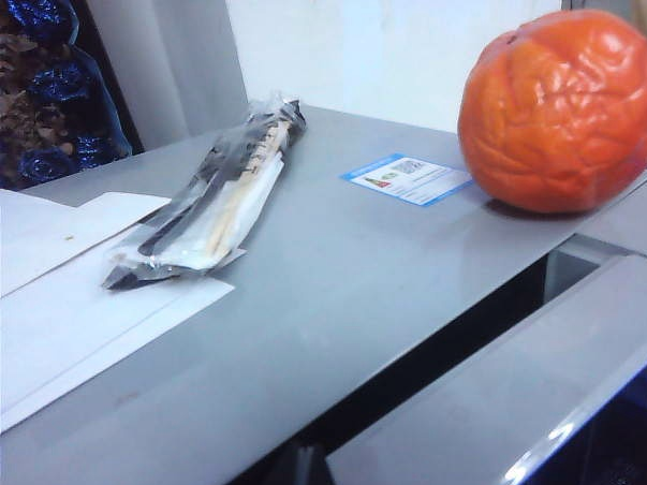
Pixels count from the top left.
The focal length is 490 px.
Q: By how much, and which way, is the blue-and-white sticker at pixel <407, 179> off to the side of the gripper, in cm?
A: Roughly 3.6 centimetres to the right for the blue-and-white sticker at pixel <407, 179>.
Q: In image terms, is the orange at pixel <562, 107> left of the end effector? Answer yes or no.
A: no
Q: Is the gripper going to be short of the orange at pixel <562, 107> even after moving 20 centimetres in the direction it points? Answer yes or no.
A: no
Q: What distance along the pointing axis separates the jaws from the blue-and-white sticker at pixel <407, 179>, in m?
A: I'd say 0.177 metres.
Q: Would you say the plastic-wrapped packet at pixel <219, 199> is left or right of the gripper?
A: left
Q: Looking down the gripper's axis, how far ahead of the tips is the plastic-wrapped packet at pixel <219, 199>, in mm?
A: 152 millimetres ahead.
